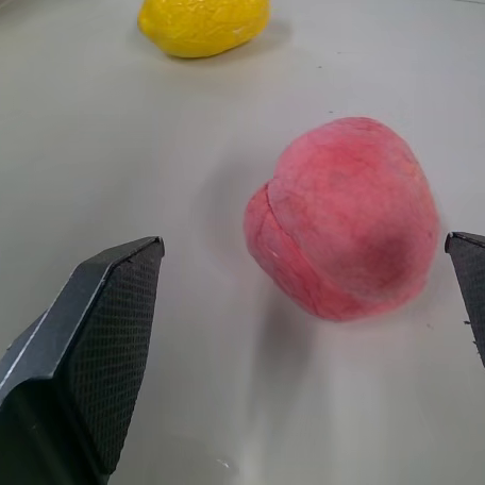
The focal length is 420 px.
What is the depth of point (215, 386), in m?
0.136
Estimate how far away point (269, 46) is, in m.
0.270
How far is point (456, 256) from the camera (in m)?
0.099
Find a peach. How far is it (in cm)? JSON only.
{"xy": [343, 219], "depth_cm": 12.5}
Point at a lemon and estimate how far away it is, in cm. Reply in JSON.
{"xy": [205, 14], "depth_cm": 22.8}
